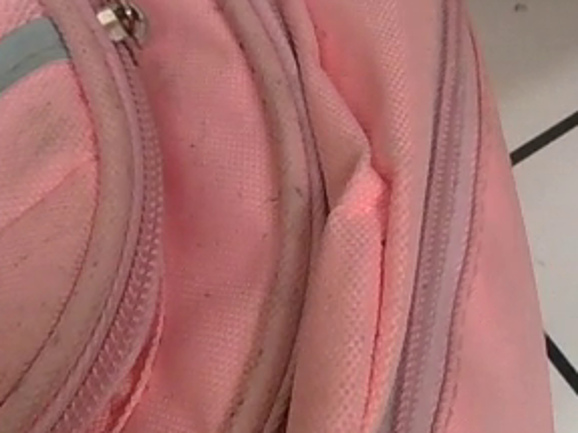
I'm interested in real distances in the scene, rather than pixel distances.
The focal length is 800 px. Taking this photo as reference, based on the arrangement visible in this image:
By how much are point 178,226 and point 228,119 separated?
19 mm

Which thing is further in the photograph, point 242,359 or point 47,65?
point 47,65

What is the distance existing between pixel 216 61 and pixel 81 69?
0.024 m

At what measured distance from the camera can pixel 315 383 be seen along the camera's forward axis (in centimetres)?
9.1

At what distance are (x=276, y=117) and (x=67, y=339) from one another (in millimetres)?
45

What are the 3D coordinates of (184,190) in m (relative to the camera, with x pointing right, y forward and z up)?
(-0.017, 0.127, 0.004)

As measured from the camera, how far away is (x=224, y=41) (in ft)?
0.434

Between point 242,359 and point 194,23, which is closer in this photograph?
point 242,359

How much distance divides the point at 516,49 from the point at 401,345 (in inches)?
6.92

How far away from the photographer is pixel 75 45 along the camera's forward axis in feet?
0.452

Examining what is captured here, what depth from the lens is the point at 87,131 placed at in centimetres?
13.2

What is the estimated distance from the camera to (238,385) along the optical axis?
0.360 ft

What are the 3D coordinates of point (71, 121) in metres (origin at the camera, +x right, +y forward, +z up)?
(-0.036, 0.134, 0.016)

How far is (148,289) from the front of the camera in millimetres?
119

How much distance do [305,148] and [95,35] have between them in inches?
1.82

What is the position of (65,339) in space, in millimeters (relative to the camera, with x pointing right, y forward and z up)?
(-33, 116, -18)

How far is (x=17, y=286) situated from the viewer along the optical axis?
12.5cm

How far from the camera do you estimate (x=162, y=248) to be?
124 millimetres

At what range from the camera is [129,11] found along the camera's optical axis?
0.142m

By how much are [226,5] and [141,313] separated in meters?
0.054
